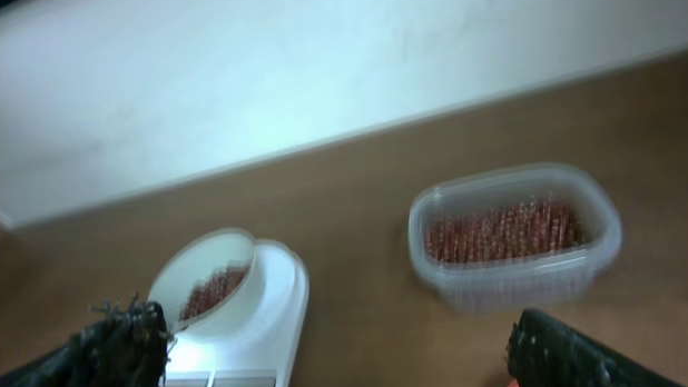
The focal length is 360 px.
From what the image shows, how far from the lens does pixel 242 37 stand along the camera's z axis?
60.0 centimetres

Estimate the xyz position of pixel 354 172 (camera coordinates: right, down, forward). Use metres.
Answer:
(0.017, -0.034, 0.588)

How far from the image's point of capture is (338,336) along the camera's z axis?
14.23 inches

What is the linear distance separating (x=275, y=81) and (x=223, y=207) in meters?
0.242

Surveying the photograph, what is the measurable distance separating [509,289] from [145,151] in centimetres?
73.6

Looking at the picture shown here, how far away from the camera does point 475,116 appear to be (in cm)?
60.2

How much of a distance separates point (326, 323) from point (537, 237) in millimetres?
221

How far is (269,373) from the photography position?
329 millimetres

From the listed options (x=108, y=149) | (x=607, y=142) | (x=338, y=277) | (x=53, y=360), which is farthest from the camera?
(x=108, y=149)

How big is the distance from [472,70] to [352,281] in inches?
16.33

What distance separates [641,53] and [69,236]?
111.8cm

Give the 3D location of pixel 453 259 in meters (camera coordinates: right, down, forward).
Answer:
(0.100, 0.060, 0.328)

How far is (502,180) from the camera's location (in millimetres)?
353

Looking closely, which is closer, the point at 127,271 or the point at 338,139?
the point at 127,271

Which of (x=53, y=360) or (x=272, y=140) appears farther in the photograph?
(x=272, y=140)

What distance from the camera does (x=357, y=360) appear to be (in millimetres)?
335

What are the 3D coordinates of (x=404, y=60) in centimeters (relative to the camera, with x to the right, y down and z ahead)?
(10.2, -22.3, 60.2)

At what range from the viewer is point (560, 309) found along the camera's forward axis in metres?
0.309

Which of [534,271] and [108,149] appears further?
[108,149]

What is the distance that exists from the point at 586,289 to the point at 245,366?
0.314 metres

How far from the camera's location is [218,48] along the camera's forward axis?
0.615 m

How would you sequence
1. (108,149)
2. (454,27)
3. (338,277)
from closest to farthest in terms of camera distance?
(338,277), (454,27), (108,149)

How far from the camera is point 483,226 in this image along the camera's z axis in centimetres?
35.1
